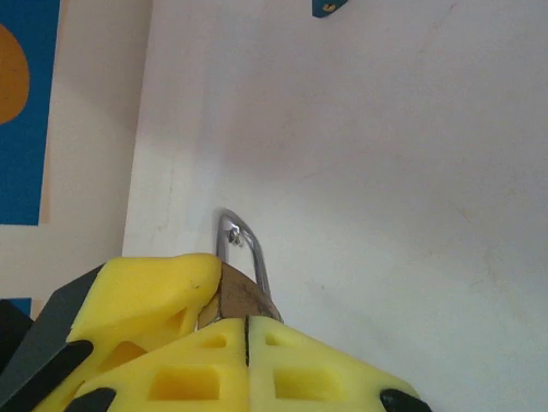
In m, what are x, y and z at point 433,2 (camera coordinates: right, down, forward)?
(0.074, -0.095, 0.200)

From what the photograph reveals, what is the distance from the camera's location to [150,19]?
0.67 meters

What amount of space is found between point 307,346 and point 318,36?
0.24m

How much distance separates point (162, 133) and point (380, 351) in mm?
417

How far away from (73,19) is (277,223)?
0.53 m

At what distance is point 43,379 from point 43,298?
2.276 ft

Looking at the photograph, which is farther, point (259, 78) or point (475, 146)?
point (259, 78)

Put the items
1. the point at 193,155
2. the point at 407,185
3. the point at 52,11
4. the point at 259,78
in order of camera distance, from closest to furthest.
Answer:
1. the point at 407,185
2. the point at 259,78
3. the point at 193,155
4. the point at 52,11

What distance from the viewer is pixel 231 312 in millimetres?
101

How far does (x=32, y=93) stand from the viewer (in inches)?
24.19

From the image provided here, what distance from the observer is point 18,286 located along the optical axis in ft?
2.19

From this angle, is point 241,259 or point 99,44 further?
point 99,44

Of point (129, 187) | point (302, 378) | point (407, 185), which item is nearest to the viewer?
point (302, 378)

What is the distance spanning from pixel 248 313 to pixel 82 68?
65.4 centimetres

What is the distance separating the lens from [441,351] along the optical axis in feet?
0.62

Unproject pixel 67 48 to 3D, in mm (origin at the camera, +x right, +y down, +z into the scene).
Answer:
(-316, -241, 622)

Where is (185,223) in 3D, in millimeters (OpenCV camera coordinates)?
(-96, 18, 456)

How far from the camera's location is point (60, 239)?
26.87 inches

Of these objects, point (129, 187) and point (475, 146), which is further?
point (129, 187)

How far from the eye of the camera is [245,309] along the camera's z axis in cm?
10.6

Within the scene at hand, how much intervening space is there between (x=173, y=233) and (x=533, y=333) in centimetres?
38.6

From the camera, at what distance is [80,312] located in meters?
0.10

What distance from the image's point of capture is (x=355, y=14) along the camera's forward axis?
24.6cm
